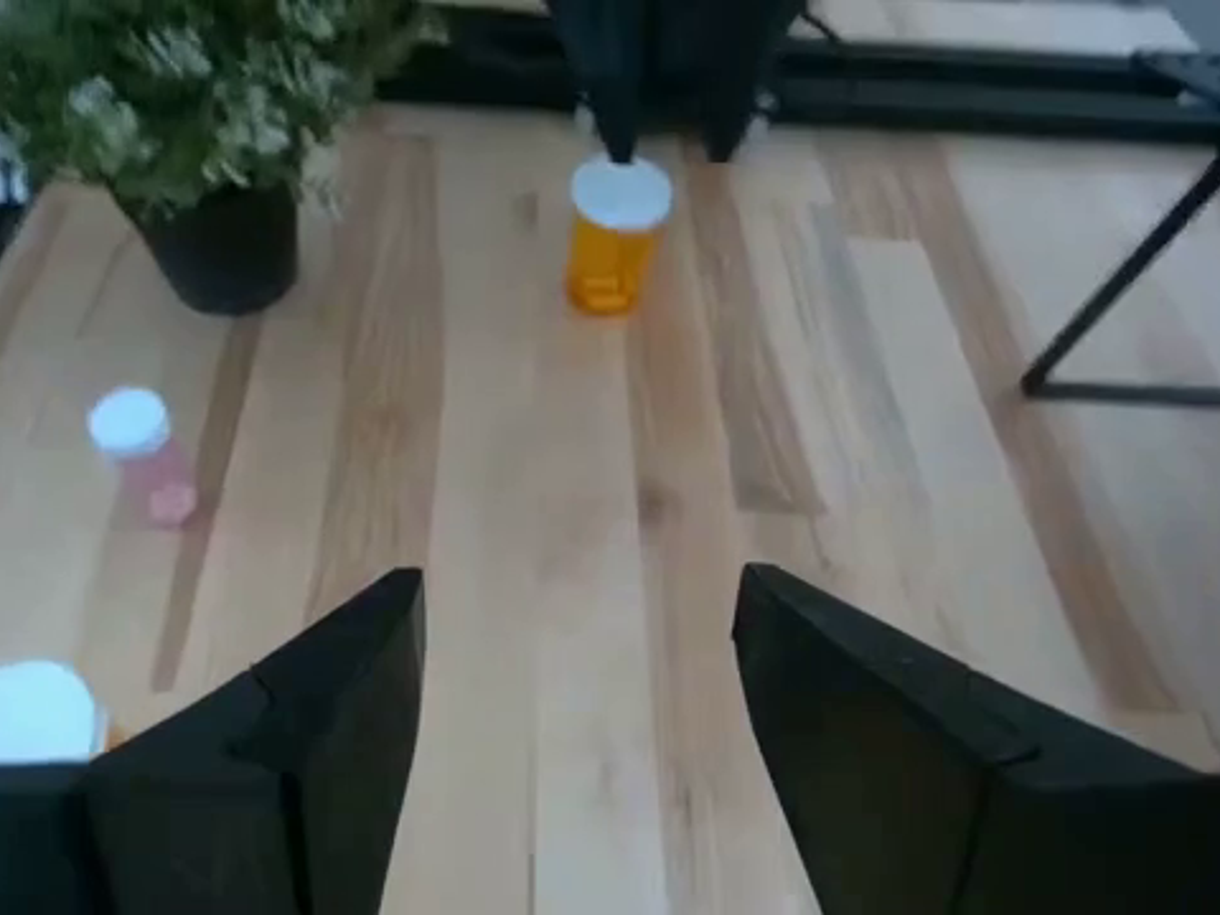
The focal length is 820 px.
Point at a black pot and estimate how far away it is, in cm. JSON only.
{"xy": [222, 245], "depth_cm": 36.2}
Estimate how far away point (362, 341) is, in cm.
40.3
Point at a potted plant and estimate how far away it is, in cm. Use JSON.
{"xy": [171, 100], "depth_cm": 27.8}
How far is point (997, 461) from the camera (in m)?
0.379
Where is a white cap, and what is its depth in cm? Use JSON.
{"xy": [616, 191], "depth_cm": 37.6}
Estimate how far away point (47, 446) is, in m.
0.359
